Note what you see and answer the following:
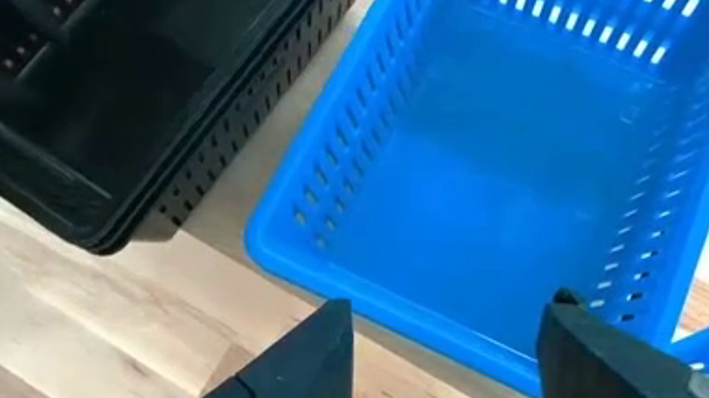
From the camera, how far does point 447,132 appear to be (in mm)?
240

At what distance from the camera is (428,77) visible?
0.814 feet

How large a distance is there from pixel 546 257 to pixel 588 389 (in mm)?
146

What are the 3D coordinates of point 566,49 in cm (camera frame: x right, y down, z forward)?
(8.8, -6.2, 24.7)

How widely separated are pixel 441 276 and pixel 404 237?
20 mm

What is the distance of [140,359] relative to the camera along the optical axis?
0.367 meters

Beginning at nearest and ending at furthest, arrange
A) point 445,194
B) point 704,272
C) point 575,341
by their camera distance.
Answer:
point 575,341 < point 445,194 < point 704,272

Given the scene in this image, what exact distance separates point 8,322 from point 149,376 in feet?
0.317

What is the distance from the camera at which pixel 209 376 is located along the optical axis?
361 millimetres

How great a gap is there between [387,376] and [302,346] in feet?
0.943

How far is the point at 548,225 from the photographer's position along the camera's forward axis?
22.5cm

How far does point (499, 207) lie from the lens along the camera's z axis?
0.229 m

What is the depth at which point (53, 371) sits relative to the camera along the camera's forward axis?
36.8 cm

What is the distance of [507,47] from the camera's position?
0.249 metres

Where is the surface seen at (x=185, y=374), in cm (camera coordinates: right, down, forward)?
(-10.1, 10.5, 36.2)

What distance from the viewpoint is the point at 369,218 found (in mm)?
230

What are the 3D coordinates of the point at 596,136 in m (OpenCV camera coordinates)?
(0.096, -0.025, 0.234)

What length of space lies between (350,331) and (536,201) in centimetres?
15.6

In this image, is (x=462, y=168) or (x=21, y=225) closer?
(x=462, y=168)

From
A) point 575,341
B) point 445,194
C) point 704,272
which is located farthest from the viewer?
point 704,272

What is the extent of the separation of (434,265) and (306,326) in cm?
13.8

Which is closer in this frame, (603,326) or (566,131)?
(603,326)

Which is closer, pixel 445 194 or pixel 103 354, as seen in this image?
pixel 445 194
